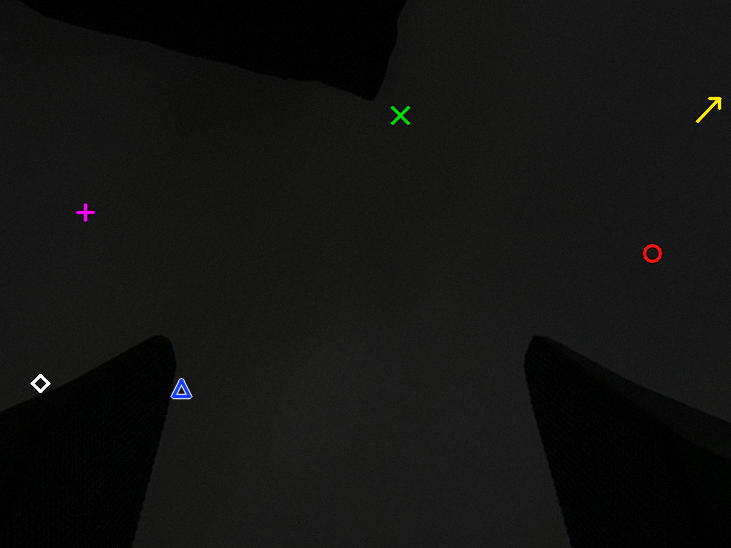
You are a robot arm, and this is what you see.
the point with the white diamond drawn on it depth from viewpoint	0.315 m
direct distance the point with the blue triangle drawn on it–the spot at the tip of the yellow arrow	0.332 m
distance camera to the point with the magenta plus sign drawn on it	0.307 m
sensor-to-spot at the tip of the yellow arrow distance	0.329 m
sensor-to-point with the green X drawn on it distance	0.315 m
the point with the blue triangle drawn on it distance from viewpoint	0.322 m
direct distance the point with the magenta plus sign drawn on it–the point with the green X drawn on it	0.170 m
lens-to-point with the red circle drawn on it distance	0.335 m
